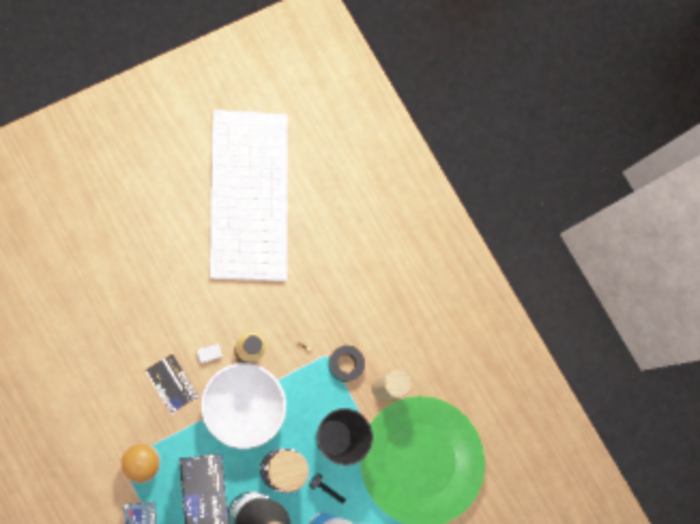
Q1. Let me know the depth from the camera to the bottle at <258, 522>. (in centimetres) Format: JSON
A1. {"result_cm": 92}

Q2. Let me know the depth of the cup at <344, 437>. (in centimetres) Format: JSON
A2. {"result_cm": 121}

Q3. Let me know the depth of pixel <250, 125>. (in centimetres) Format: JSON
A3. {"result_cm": 131}

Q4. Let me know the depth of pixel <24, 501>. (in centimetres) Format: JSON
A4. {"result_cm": 107}

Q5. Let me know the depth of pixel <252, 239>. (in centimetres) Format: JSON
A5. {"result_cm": 125}

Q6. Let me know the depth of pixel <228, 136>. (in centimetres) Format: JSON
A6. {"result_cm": 129}

